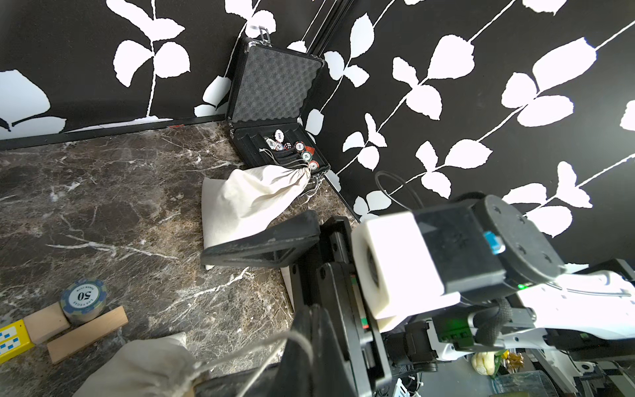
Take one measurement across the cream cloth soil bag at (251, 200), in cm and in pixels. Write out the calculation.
Actual size ≈ 24.4 cm
Opposite edges: (201, 214), (307, 185)
Size in pixels = sqrt((307 - 201)^2 + (214 - 185)^2) = 110 px
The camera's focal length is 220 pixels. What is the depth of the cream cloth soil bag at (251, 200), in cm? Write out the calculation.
Depth = focal length * actual size / size in pixels = 220 * 24.4 / 110 = 48.8 cm
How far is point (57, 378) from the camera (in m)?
0.27
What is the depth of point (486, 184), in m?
0.61
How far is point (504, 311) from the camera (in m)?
0.20
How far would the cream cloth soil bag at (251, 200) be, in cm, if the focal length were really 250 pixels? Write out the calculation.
Depth = focal length * actual size / size in pixels = 250 * 24.4 / 110 = 55.5 cm
